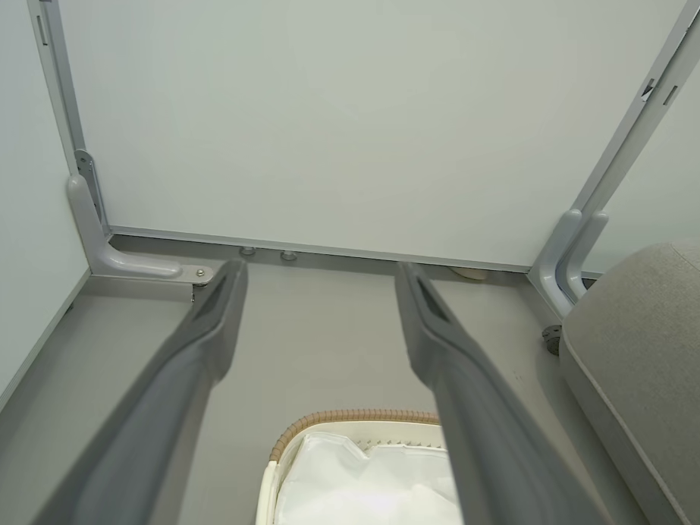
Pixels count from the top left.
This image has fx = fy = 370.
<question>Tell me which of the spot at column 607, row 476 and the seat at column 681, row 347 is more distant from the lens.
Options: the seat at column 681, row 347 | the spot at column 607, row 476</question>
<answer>the spot at column 607, row 476</answer>
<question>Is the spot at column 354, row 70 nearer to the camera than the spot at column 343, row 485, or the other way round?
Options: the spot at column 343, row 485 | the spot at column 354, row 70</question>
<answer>the spot at column 343, row 485</answer>
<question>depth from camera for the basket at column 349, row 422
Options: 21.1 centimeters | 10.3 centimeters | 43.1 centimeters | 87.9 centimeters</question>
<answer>43.1 centimeters</answer>
